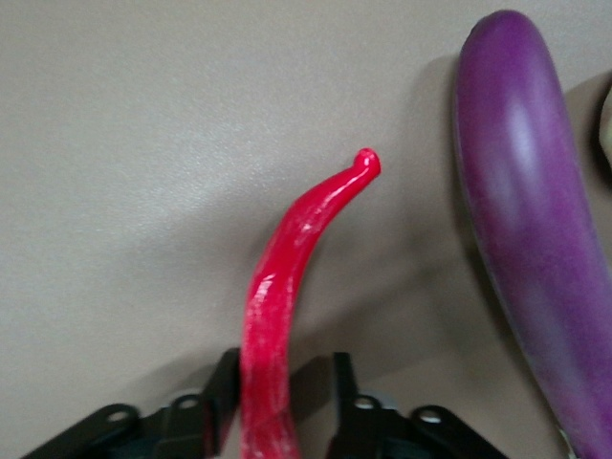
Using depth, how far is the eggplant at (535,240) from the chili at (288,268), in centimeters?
Just about 8.6 cm.
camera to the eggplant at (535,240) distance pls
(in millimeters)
Estimated at 125 mm.
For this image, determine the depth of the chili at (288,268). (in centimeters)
It's 13.6 cm away.
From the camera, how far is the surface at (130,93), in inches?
Estimated at 5.7 in.
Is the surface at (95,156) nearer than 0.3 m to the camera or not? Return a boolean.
true
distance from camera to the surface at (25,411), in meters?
It's 0.151 m away.
